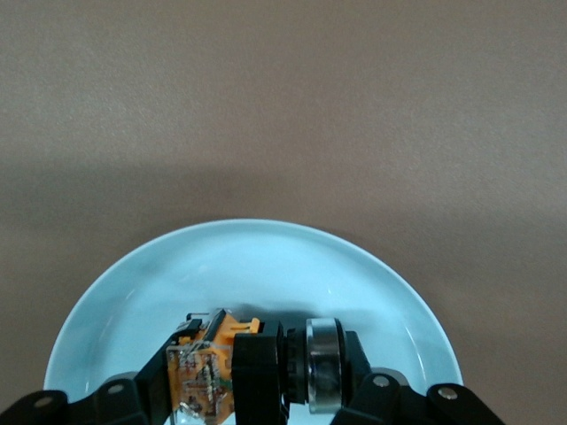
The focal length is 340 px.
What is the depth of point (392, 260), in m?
0.16
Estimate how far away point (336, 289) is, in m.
0.15
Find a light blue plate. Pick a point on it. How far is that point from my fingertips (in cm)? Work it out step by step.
Where the fingertips would meet: at (264, 346), depth ≈ 16.4 cm
Light blue plate: at (267, 267), depth ≈ 15.5 cm
Forward = object depth - fingertip depth = 15.5 - 16.4 = -0.9 cm
Right of the fingertips ≈ 0.2 cm
Down from the fingertips ≈ -3.9 cm
Distance = sqrt(forward^2 + right^2 + down^2) = sqrt((-0.9)^2 + 0.2^2 + (-3.9)^2) = 4.0 cm
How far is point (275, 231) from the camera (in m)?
0.15
